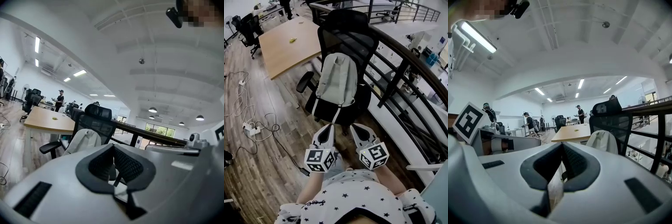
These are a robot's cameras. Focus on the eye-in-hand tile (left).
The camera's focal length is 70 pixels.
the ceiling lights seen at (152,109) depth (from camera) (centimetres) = 342.0
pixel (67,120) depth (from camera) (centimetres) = 103.9
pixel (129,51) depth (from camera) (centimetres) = 193.3
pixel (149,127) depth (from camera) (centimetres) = 544.8
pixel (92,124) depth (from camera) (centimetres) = 79.3
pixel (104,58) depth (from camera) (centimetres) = 178.6
